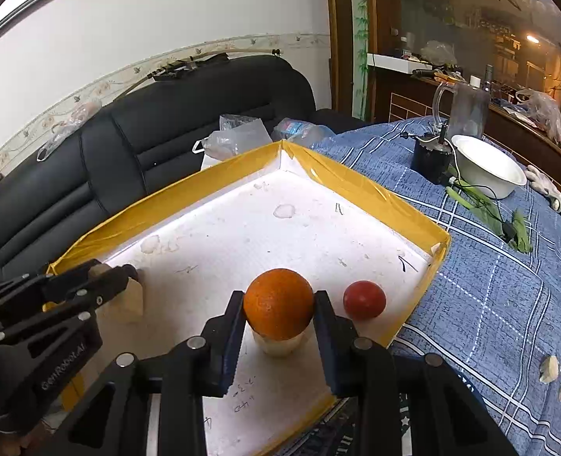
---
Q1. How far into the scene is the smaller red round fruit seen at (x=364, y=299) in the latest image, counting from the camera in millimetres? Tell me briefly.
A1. The smaller red round fruit seen at (x=364, y=299) in the latest image sits about 154mm away.

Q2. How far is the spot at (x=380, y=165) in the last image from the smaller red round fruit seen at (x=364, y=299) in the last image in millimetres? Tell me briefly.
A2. Just about 225mm.

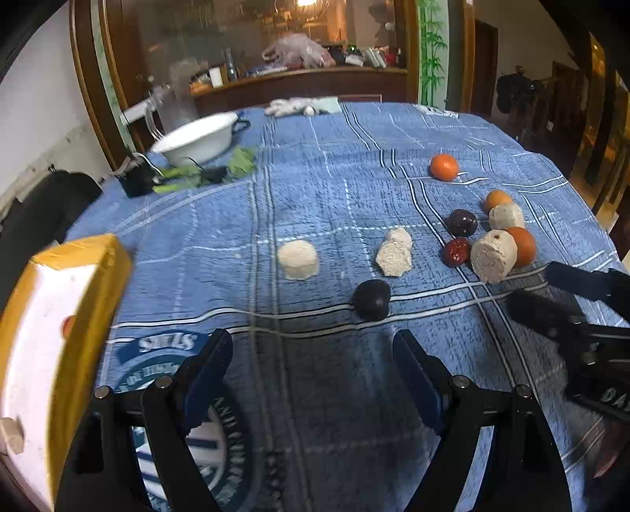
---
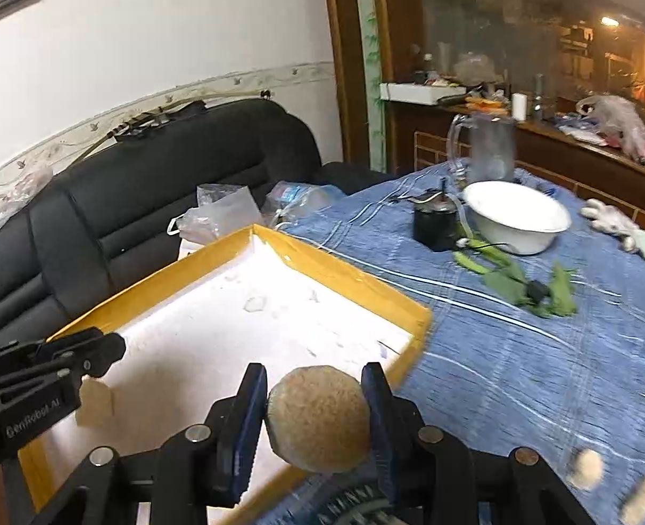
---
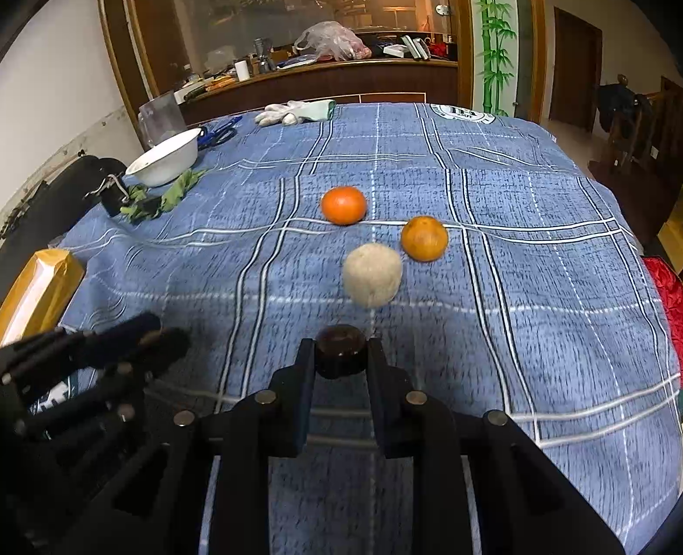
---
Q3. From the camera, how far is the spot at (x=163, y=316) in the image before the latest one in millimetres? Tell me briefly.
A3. Roughly 302mm.

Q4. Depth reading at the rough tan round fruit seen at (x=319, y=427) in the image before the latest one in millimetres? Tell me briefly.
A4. Estimated at 88mm.

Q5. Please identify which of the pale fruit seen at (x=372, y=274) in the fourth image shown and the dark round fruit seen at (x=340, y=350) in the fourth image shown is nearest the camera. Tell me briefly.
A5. I'd say the dark round fruit.

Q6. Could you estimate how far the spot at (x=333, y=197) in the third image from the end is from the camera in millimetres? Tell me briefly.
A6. I'd estimate 222mm.

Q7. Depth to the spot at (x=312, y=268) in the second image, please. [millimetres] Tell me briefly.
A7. 165mm, roughly.

